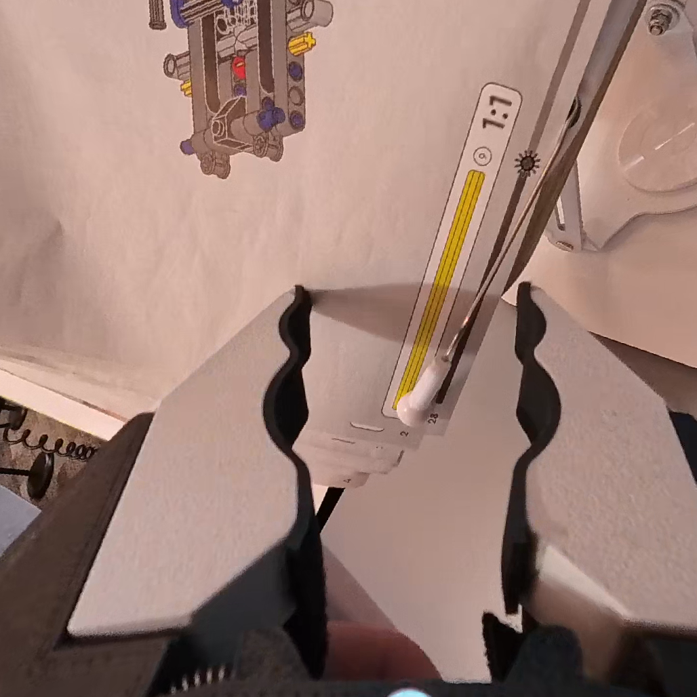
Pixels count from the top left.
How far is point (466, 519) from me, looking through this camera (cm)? I'd say 31.8 centimeters.
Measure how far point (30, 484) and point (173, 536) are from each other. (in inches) roughly 132.9 inches
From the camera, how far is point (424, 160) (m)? About 0.135 meters.
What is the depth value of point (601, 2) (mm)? Estimated at 119 millimeters.
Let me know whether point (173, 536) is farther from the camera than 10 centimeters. no
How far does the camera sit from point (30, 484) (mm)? Looks like 2992 millimeters.
